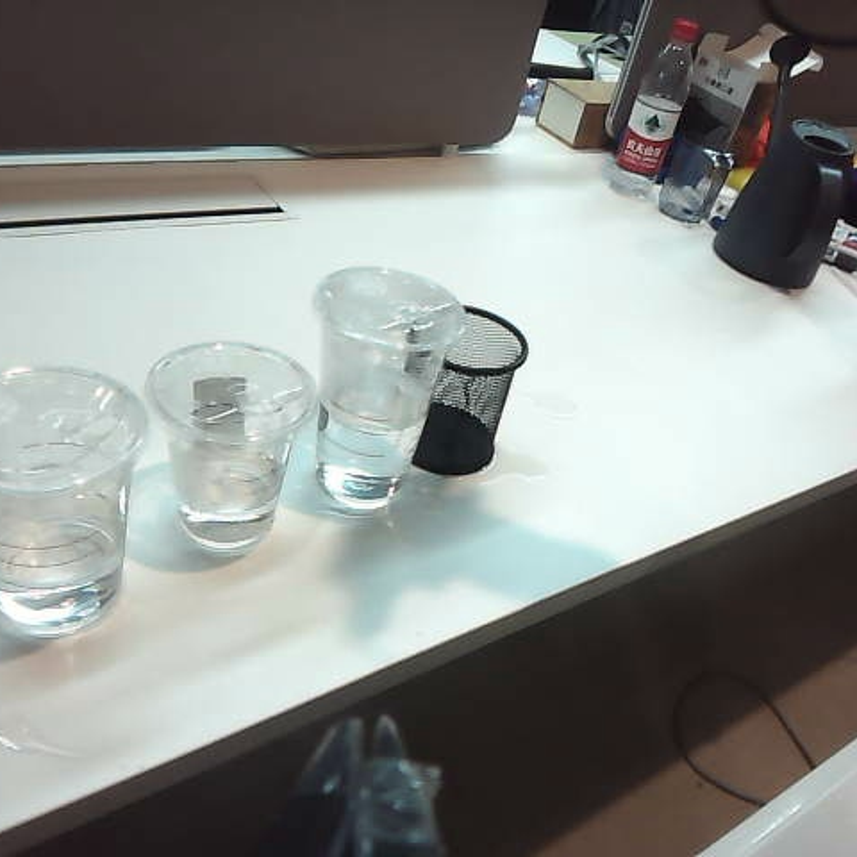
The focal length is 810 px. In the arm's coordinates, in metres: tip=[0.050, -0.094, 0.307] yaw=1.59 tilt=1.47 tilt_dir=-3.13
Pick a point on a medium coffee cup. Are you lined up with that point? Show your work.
Medium coffee cup: pixel (36, 493)
Spot straight below the gripper: below the image
Gap right in the image ≈ -0.152 m
Gap up in the image ≈ 0.227 m
Image right, in the arm's axes = (cos(yaw), sin(yaw)) = (cos(1.59), sin(1.59)) = (-0.019, 1.000)
Image up, in the arm's axes = (-sin(yaw), cos(yaw)) = (-1.000, -0.019)
Move = gap right · image right + gap up · image up = -0.152 · (-0.019, 1.000) + 0.227 · (-1.000, -0.019) = (-0.224, -0.156) m
Target = tip + move = (0.050, -0.094) + (-0.224, -0.156) = (-0.174, -0.250) m
Length of the move = √((-0.224)² + (-0.156)²) = 0.273 m
Lined up (within 0.02 m)? 0.273 ≥ 0.02, so no
